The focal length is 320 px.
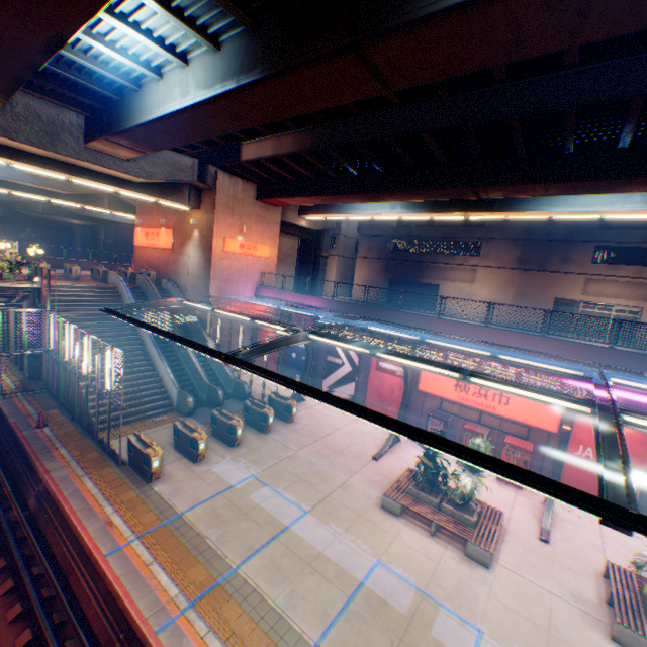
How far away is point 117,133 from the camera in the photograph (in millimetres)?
14508

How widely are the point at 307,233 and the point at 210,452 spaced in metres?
24.3

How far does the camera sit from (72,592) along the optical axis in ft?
31.7

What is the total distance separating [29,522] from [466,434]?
61.7 ft

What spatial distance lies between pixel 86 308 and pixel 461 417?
23093 mm

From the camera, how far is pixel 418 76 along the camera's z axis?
316 inches

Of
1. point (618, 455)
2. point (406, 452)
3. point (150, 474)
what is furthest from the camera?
point (406, 452)

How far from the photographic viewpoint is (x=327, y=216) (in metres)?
28.7

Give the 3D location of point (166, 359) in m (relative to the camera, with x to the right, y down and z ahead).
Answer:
(-9.64, 2.20, 19.83)

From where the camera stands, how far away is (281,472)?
14.2 m

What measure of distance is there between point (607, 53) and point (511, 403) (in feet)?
44.0

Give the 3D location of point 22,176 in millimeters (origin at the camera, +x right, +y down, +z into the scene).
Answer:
(-23344, -11417, 25109)

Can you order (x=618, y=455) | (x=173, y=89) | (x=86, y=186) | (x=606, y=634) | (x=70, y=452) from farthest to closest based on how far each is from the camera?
(x=86, y=186)
(x=70, y=452)
(x=173, y=89)
(x=606, y=634)
(x=618, y=455)

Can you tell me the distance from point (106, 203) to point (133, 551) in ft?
105

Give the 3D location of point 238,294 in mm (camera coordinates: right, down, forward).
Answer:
(-6795, -2292, 25734)

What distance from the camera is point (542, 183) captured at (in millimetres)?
14359

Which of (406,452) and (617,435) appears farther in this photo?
(406,452)

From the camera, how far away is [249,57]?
30.0 ft

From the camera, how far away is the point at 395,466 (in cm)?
1579

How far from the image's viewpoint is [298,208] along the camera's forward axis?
29.9 m

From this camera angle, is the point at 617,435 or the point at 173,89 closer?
the point at 617,435

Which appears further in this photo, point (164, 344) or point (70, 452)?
point (164, 344)

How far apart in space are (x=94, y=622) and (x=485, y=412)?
17079mm
